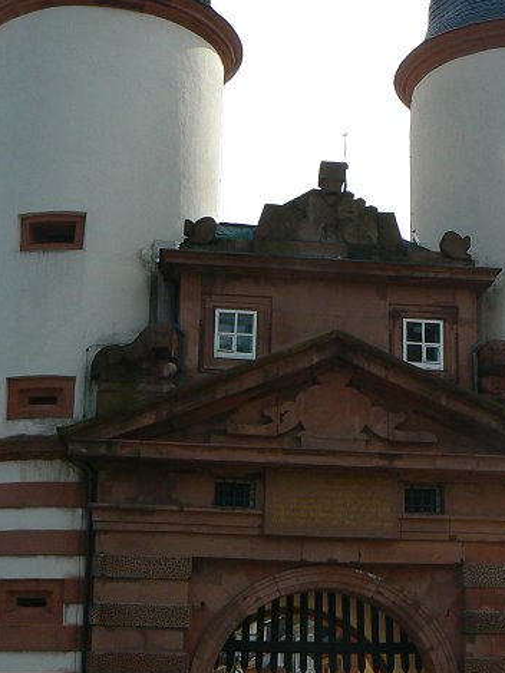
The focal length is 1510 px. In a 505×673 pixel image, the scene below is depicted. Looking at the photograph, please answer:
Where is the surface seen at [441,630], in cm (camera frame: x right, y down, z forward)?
(303, 472, 2393)

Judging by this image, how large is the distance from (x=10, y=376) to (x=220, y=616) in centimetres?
549

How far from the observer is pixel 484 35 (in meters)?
28.4

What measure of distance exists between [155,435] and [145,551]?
72.3 inches

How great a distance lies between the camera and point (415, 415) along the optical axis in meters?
24.5

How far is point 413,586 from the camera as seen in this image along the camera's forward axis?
24.1 metres

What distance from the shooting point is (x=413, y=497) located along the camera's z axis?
80.1 feet

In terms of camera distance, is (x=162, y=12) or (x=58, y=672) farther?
(x=162, y=12)

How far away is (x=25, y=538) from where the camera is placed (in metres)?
24.2

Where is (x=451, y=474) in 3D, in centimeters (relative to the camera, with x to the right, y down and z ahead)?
(320, 222, 2409)

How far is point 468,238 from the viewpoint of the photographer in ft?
87.7

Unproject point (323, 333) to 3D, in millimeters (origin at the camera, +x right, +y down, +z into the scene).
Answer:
(1162, -46, 24594)

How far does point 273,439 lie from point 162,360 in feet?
7.55

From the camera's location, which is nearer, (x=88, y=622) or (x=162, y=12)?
(x=88, y=622)

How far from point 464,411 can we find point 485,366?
1.49 metres

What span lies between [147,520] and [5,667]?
10.5 ft

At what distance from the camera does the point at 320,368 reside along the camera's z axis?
2433cm

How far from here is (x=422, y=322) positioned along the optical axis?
2601 centimetres

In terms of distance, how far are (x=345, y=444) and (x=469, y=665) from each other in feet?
13.2

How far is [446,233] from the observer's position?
2684 cm
